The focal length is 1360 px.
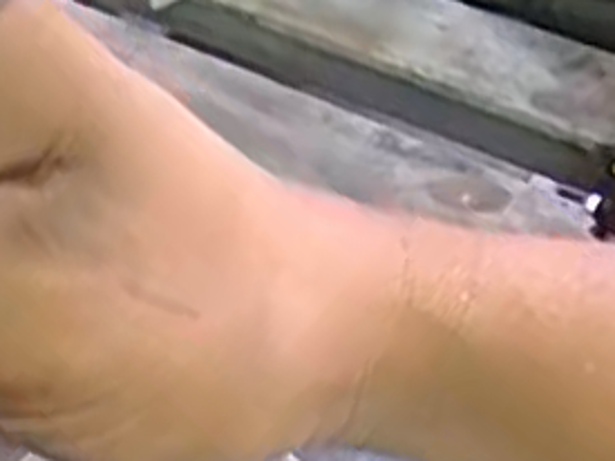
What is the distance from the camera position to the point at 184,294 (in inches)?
8.59

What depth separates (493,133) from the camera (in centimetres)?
49.3

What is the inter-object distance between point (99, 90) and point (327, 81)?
306mm

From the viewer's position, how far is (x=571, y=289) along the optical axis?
26.4 centimetres

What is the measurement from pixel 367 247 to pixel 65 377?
0.067 meters

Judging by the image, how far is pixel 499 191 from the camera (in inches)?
17.76

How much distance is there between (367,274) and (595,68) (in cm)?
26.6

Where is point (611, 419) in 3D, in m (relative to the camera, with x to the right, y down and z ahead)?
(0.057, 0.035, 0.257)

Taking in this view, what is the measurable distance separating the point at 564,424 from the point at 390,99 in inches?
10.70

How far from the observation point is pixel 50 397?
0.210 m

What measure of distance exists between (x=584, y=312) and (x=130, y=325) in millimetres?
94

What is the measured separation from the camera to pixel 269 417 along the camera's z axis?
0.231 metres

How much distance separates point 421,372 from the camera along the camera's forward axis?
0.815ft

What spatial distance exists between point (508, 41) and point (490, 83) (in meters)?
0.026

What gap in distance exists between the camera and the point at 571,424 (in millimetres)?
257

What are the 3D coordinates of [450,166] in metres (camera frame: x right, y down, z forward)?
(0.048, -0.022, 0.464)

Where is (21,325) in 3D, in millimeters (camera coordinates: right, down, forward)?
(-44, 15, 207)

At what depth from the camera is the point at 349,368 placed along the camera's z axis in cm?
24.0
